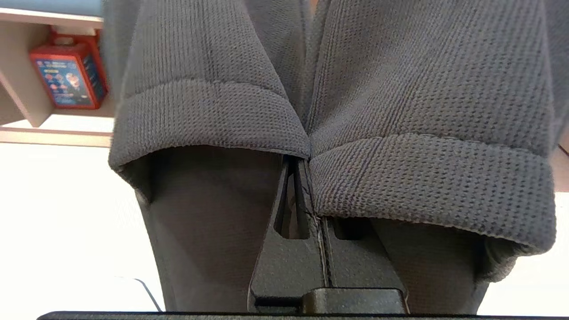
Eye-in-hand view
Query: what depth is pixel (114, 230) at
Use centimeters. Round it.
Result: The depth is 77 centimeters.
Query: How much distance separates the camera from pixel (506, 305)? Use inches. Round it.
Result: Pixel (506, 305) sits about 29 inches away.
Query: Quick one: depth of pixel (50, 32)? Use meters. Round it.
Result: It's about 0.91 meters away.
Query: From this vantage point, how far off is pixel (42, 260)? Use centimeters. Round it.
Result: Somewhere near 69 centimeters.
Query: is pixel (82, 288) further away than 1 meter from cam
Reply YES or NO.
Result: NO.
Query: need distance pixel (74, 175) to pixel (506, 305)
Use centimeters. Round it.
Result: roughly 127 centimeters
